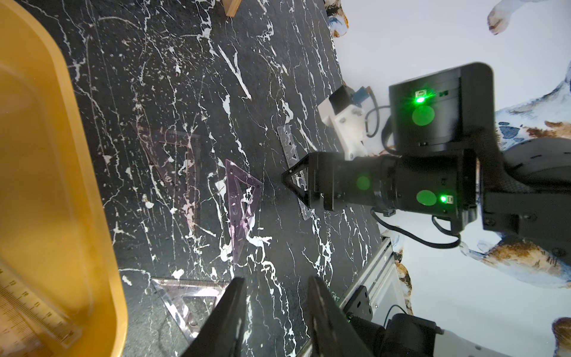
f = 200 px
How much space is there between your fingertips and the faint purple set square at (173, 161)? Roughly is fine. Reply in plain English.
It measures 18 cm.
Quick check: fingertips to the smaller purple set square at (241, 201), along the approach axis, how far? Roughly is fine. Reply in plain English.
About 16 cm along the axis.
Say whether the smaller purple set square at (241, 201) is left of the gripper. True or false?
True
fingertips to the mustard-yellow storage box at (46, 185), forward component along the gripper's axis only? Roughly is fine. Reply in plain English.
That'd be 7 cm.
